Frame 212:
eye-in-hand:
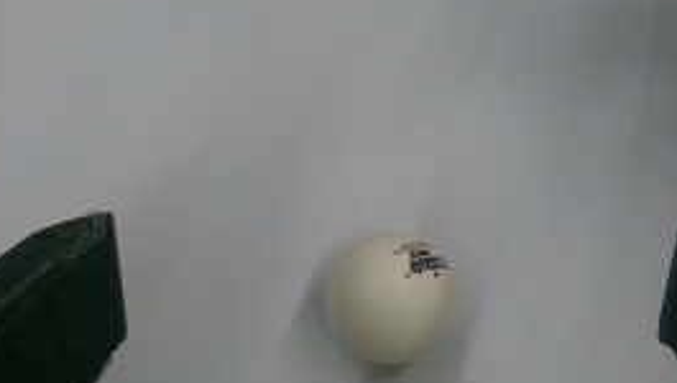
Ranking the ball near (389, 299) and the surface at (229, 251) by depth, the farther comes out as the surface at (229, 251).
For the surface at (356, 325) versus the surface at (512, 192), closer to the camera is the surface at (356, 325).
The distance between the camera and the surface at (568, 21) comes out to 25.8 centimeters.
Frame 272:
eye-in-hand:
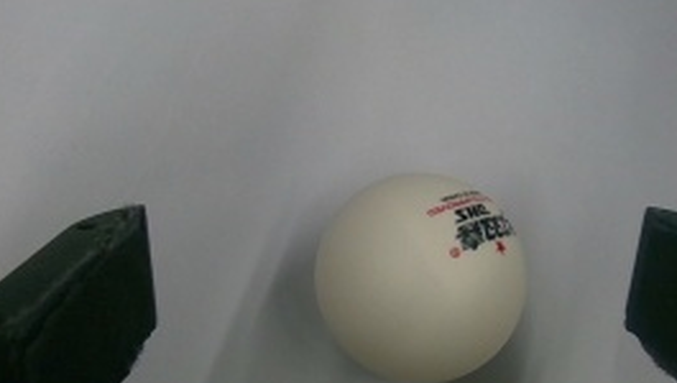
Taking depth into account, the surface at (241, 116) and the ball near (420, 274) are 7.6 centimeters apart.
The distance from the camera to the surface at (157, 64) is 15.4 centimeters.
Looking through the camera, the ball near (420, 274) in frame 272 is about 9.1 centimeters away.
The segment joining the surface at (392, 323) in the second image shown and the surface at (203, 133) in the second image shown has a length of 7.8 centimeters.
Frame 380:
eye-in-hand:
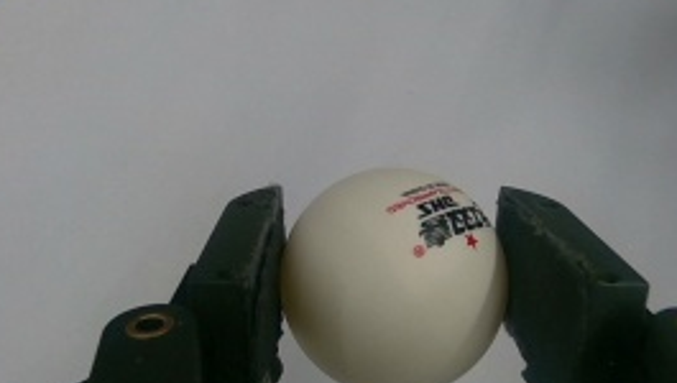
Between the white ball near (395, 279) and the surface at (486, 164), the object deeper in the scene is the surface at (486, 164).
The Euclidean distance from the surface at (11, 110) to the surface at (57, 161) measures 4.4 centimeters.
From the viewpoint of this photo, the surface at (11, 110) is 27.0 centimeters away.
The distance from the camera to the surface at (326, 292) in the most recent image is 7.6 centimeters.
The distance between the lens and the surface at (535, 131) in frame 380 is 24.4 centimeters.
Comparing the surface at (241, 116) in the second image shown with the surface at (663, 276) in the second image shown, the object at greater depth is the surface at (241, 116) in the second image shown.
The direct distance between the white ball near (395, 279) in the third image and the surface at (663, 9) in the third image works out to 27.8 centimeters.
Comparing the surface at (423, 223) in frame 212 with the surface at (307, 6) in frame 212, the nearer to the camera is the surface at (423, 223) in frame 212.
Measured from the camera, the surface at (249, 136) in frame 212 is 23.2 centimeters away.
